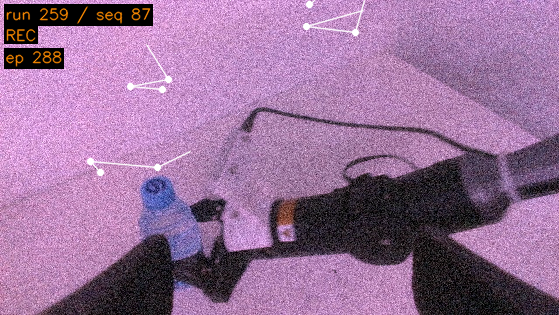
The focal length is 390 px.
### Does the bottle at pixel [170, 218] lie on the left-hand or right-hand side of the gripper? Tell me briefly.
The bottle at pixel [170, 218]? left.

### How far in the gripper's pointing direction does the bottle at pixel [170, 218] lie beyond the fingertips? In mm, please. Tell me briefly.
Around 249 mm to go.

